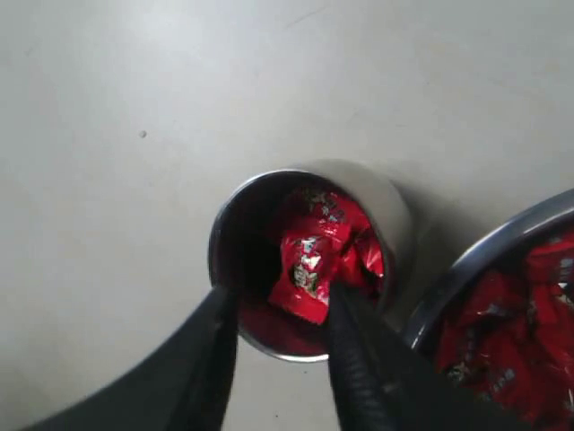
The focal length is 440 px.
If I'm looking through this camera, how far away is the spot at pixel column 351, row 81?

In this image, the depth of the spot at pixel column 351, row 81 is roughly 0.218 meters.

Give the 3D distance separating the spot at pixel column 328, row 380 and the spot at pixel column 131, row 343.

The 3D distance between the spot at pixel column 328, row 380 and the spot at pixel column 131, row 343 comes to 0.130 meters.

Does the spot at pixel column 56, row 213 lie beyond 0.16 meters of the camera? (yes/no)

yes

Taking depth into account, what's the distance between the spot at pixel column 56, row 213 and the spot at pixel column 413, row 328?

The distance from the spot at pixel column 56, row 213 to the spot at pixel column 413, row 328 is 0.241 meters.

